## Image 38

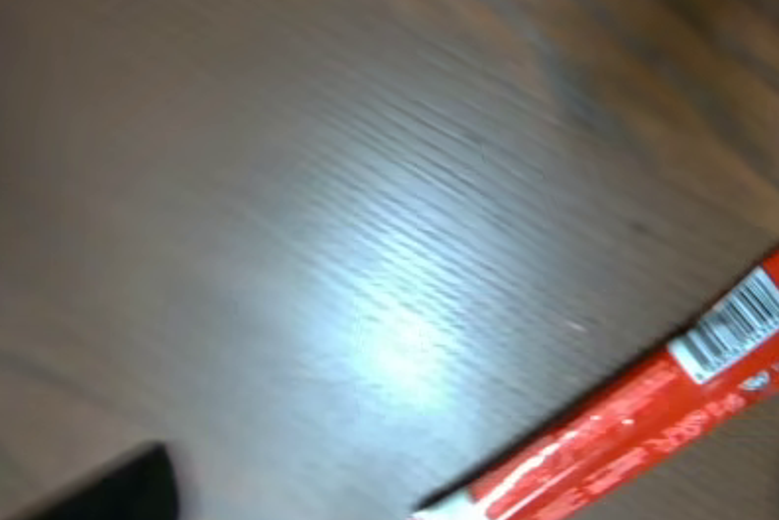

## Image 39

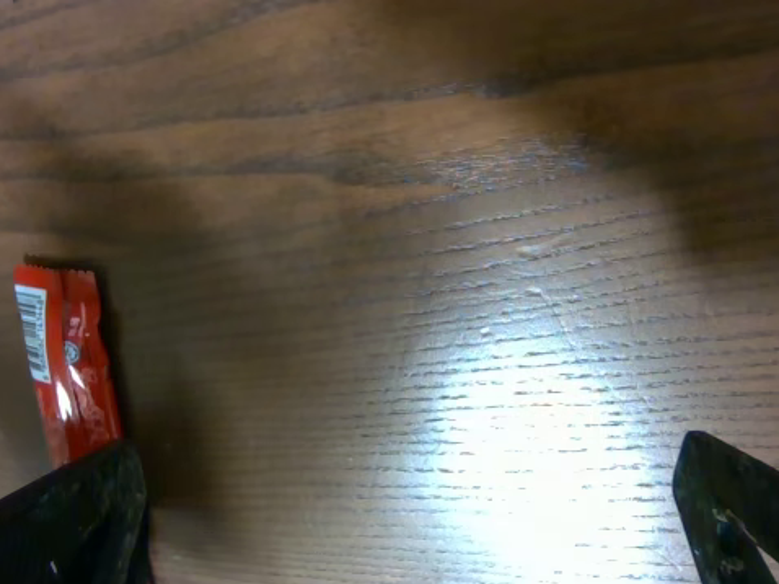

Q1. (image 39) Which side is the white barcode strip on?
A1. Left

